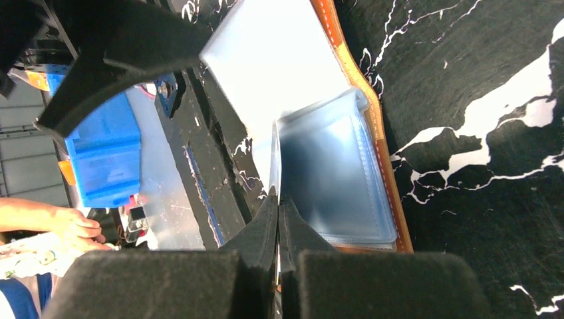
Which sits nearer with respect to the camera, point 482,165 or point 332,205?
point 482,165

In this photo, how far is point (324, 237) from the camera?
0.143 m

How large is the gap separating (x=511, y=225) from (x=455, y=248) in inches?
0.87

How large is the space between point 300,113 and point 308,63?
0.025 m

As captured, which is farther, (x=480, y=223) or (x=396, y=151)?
(x=396, y=151)

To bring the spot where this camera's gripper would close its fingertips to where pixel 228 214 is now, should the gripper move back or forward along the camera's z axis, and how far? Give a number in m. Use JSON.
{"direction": "forward", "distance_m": 0.137}

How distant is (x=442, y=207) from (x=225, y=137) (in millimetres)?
179

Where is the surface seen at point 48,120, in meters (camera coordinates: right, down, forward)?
(-0.128, -0.023, 0.155)

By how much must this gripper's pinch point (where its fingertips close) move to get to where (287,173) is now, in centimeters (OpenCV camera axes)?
(0.5, -1.3, 0.7)

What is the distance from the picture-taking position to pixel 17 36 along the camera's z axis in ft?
0.471

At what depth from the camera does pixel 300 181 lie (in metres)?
0.149

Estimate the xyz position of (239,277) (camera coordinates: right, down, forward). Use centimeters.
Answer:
(-0.6, 1.5, 3.8)

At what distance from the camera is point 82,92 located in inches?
6.41

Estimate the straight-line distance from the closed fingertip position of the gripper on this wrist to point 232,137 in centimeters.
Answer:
10.4

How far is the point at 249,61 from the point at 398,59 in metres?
0.076

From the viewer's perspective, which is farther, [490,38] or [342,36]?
[342,36]

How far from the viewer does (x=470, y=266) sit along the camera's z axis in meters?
0.107

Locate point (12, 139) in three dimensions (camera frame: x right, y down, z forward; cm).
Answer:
(-174.6, -15.1, 184.4)

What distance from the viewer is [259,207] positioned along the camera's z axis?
227mm

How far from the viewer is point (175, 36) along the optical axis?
0.610ft

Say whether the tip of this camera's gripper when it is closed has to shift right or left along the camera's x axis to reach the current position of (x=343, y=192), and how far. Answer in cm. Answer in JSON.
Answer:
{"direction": "right", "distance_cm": 3.0}

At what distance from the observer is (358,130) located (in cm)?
12.5

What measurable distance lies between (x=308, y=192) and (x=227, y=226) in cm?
17.1

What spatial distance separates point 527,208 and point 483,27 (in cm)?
5.8

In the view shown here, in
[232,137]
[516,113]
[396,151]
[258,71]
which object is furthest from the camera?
[232,137]

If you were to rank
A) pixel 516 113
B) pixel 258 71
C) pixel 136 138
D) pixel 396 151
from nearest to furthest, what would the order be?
pixel 516 113
pixel 396 151
pixel 258 71
pixel 136 138

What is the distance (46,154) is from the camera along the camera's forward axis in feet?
6.236
